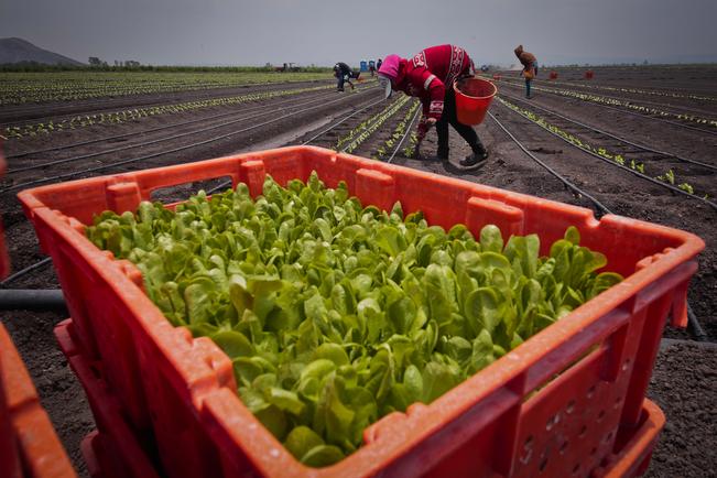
In this photo, of the red bucket at pixel (474, 99) and the surface at (231, 344), the more distant one is the red bucket at pixel (474, 99).
From the camera's viewpoint, the farther of the surface at (520, 214) and the dark trousers at pixel (456, 126) is the dark trousers at pixel (456, 126).
The range from the camera to the surface at (715, 389) is 210 centimeters.
The surface at (37, 321) appears at a camera distance of 246 centimeters.
